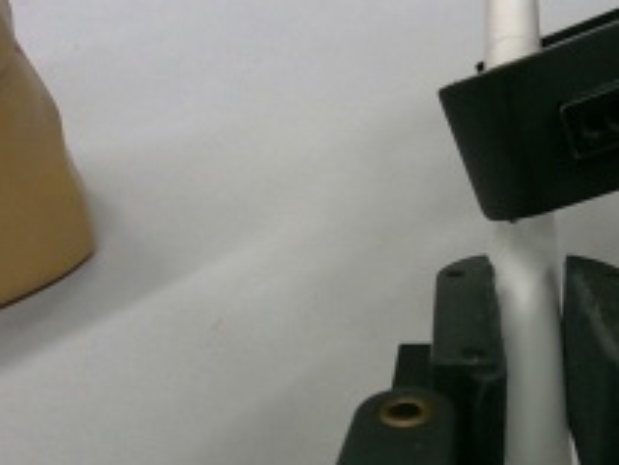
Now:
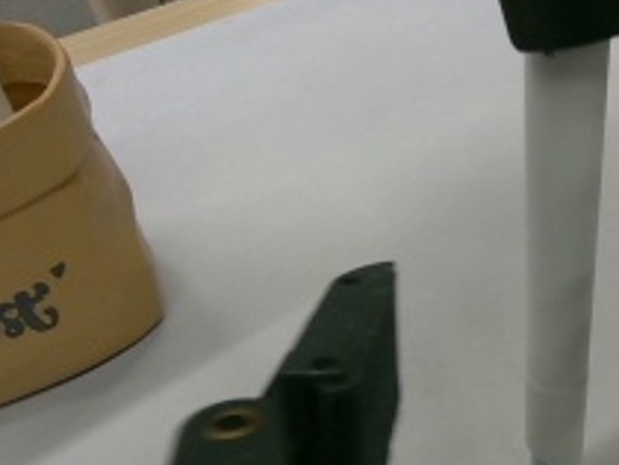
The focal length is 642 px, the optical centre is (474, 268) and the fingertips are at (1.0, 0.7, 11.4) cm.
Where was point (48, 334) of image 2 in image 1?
out of view
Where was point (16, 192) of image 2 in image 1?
out of view
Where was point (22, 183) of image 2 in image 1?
out of view
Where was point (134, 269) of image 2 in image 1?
[62, 196]
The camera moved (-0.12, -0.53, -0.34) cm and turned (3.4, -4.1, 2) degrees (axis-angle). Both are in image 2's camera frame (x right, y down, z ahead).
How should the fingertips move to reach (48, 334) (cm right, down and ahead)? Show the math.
In image 1: out of view, so can't triangulate
Estimated depth ≈ 16.2 cm
Right of the camera ≈ -10.9 cm
Down from the camera ≈ 1.7 cm
Offset = (right, down, depth) - fingertips = (-10.9, 1.7, 16.2) - (1.0, 0.7, 11.4) = (-11.9, 1.0, 4.8) cm
Is that point where the fingertips would close? no
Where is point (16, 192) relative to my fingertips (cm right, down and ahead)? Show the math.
In image 1: out of view, so can't triangulate
Estimated depth ≈ 14.1 cm
Right of the camera = (x - centre x) * depth / focal length = (16 - 474) * 14.1 / 642 = -10.1 cm
Down from the camera = (y - centre y) * depth / focal length = (192 - 268) * 14.1 / 642 = -1.7 cm
Offset = (right, down, depth) - fingertips = (-10.1, -1.7, 14.1) - (1.0, 0.7, 11.4) = (-11.1, -2.4, 2.7) cm
Is that point where the fingertips would close? no
